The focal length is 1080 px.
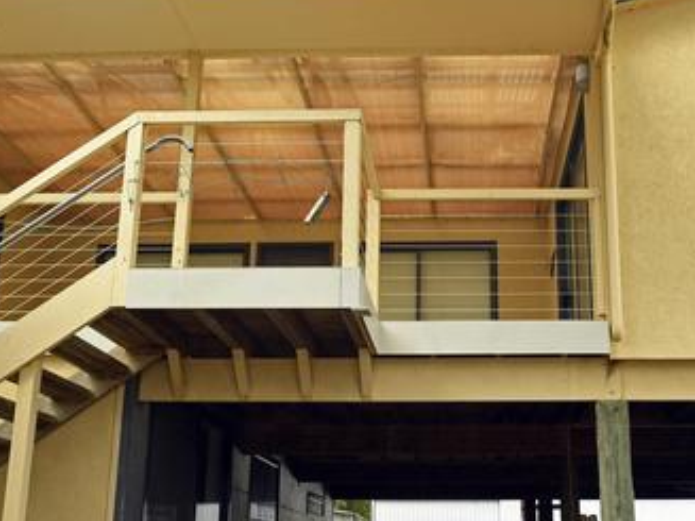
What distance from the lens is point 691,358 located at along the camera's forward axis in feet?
24.4

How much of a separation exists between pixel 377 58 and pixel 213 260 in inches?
185

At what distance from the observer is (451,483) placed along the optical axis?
15801mm

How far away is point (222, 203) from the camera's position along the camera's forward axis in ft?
39.2

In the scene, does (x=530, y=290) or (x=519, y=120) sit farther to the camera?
(x=530, y=290)

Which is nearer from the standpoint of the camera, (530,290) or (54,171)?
(54,171)

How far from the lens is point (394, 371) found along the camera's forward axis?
769cm

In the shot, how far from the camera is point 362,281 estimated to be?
20.6 feet

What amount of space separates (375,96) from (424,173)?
2096 millimetres

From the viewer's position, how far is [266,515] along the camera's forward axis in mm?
12411

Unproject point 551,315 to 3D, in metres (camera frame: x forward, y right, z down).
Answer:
(10.85, 2.06, 0.56)

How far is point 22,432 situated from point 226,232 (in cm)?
628

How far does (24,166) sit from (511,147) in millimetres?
4993

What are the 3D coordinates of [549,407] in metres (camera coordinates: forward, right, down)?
(9.21, 1.73, 1.26)

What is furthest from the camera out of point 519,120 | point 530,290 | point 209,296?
point 530,290

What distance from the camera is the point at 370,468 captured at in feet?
47.4

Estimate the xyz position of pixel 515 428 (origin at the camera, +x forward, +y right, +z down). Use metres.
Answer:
(10.46, 1.63, 1.63)

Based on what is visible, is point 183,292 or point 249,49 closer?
point 183,292

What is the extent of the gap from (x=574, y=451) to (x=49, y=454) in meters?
5.54

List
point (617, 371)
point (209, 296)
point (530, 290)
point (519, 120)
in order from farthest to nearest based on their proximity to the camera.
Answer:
point (530, 290), point (519, 120), point (617, 371), point (209, 296)

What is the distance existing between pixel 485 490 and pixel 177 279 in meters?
10.7

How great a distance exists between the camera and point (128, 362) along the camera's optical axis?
25.1ft

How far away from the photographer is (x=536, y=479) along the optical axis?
13968mm
